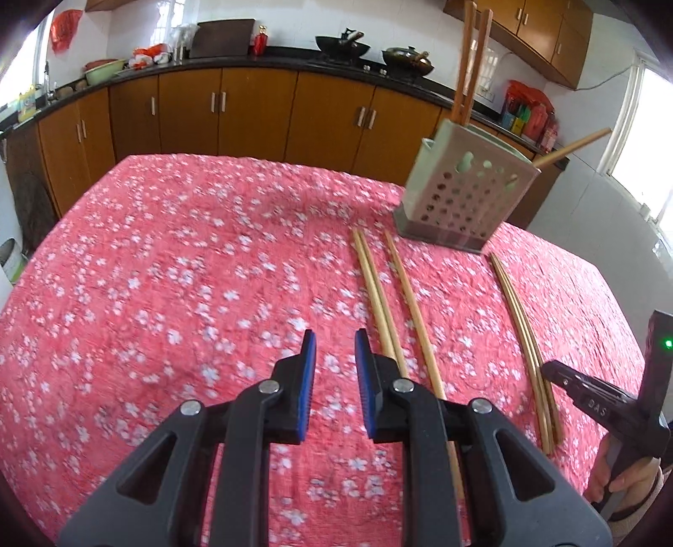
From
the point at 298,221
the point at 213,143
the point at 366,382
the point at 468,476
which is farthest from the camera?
the point at 213,143

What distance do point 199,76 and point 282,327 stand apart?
1.360 metres

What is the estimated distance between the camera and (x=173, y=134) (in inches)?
41.43

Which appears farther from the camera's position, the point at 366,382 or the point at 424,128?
the point at 424,128

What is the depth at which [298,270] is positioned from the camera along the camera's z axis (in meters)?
0.217

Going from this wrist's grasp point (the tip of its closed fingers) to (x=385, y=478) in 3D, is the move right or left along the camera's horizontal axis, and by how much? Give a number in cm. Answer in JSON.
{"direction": "right", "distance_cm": 3.0}

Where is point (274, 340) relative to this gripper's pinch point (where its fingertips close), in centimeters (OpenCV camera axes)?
(-4.2, 1.0, 3.9)

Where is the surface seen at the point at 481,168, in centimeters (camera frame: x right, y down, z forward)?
(14.7, -10.7, 21.4)

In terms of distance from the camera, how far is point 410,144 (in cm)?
123.5

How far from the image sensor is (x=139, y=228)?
206mm

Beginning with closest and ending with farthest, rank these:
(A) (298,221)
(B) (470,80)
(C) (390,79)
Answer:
(B) (470,80), (A) (298,221), (C) (390,79)

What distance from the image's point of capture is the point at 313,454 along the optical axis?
0.405 ft

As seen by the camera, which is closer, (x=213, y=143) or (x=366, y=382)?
(x=366, y=382)

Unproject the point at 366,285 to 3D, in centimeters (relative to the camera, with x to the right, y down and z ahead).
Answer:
(2.6, 1.0, 22.2)

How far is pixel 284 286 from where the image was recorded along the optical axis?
0.203m

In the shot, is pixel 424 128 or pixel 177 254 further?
pixel 424 128

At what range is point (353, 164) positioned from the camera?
132.3 centimetres

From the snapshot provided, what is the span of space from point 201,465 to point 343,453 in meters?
0.105

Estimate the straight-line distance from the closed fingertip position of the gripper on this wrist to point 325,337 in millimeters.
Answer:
51

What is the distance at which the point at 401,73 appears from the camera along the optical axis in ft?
3.636

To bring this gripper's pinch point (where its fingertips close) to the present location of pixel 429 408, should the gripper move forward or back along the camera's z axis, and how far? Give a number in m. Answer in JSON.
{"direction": "back", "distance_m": 0.066}

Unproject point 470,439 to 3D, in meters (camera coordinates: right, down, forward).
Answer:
(0.039, 0.048, 0.056)

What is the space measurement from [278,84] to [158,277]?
1.199 m

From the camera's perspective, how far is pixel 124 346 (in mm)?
131

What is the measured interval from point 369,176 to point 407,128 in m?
0.363

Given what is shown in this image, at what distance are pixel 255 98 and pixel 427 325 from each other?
4.208ft

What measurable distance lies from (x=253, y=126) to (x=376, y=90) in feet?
2.094
